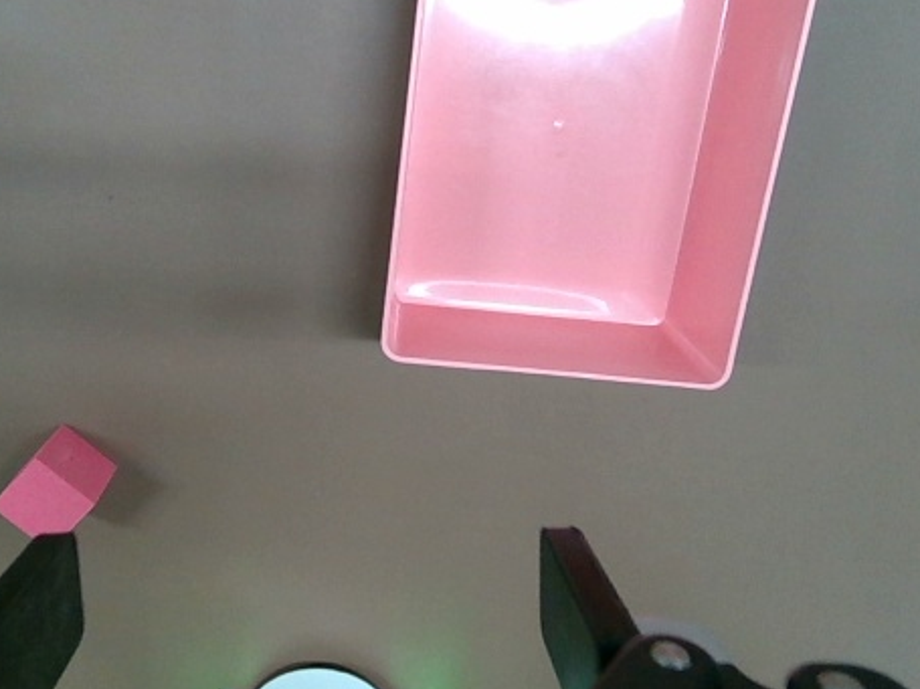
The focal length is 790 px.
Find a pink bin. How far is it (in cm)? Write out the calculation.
Pixel: (615, 15)
Edge pixels: (409, 103), (781, 143)
Size in the image = √((781 − 409)² + (143 − 103)²) = 374 px
Actual size ≈ 25.5 cm
Depth = focal length × actual size ÷ size in the image = 790 × 25.5 ÷ 374 = 53.9 cm
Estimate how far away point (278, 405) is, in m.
0.654
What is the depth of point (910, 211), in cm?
60.1
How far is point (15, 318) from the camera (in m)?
0.637
